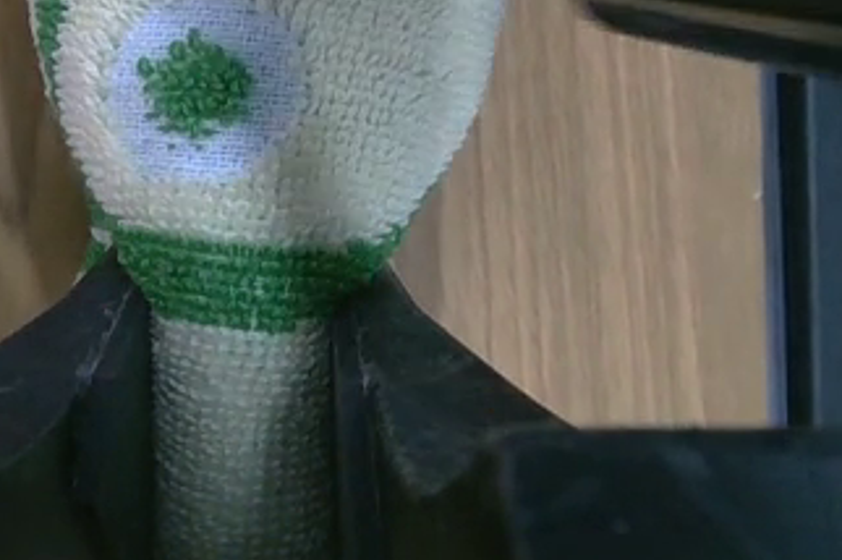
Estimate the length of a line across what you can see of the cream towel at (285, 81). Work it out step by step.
Physical size ~ 5.0 cm
Edge pixels: (65, 128), (495, 37)
Apparent size = sqrt((495 - 65)**2 + (128 - 37)**2) = 440 px
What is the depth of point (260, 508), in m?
0.11
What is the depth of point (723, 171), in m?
0.24
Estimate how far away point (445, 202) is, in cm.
19.6
